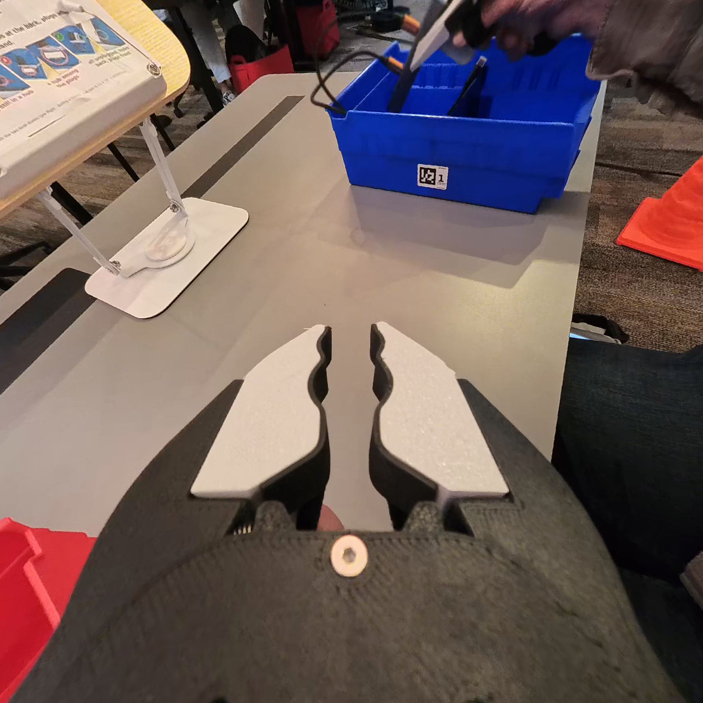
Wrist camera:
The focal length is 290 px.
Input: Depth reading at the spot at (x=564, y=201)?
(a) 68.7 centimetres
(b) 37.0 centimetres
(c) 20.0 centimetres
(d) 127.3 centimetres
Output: b
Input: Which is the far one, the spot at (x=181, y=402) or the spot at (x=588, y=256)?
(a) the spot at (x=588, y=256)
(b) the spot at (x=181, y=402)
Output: a
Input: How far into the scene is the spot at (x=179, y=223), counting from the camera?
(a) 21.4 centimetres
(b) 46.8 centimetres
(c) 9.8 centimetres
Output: b
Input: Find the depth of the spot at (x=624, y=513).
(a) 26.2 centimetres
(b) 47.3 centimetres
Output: a
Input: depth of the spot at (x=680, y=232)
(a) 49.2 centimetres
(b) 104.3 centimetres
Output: b
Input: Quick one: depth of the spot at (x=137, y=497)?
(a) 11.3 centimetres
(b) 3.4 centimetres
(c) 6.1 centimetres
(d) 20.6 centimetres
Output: c
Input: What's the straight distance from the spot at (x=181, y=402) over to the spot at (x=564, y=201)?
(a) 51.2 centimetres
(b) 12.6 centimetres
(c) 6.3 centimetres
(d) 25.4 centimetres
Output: a
